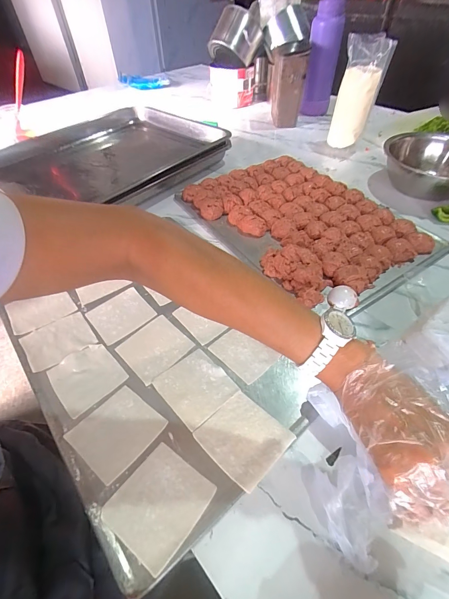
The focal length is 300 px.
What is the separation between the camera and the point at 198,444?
12.84 inches

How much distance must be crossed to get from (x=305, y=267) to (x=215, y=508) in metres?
0.34

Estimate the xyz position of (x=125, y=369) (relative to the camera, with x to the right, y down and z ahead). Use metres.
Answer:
(-0.130, 0.091, 0.390)

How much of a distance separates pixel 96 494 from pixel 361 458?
266 millimetres

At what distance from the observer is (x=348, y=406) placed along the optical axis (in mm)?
251

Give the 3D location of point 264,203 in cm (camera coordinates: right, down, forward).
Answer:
(8.1, -19.7, 61.2)

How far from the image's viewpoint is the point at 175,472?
12.09 inches

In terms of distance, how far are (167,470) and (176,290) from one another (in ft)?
0.64

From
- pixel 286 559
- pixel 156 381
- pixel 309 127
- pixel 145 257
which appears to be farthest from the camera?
pixel 309 127

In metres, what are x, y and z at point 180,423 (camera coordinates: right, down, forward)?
(-0.050, 0.141, 0.341)

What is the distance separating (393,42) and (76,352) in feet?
2.81

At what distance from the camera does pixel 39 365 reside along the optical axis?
15.34 inches

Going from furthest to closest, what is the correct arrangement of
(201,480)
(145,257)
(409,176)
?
(409,176) > (201,480) > (145,257)

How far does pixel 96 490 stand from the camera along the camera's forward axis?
0.29 m

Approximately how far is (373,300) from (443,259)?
0.566ft

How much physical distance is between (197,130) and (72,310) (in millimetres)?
604

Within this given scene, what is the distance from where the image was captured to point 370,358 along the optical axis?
248 mm

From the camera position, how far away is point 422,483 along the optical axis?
0.673 ft

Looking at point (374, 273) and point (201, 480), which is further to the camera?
point (374, 273)

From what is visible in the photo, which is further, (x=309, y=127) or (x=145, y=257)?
(x=309, y=127)

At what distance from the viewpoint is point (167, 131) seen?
84.7 cm

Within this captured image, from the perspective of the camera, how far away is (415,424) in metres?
0.22
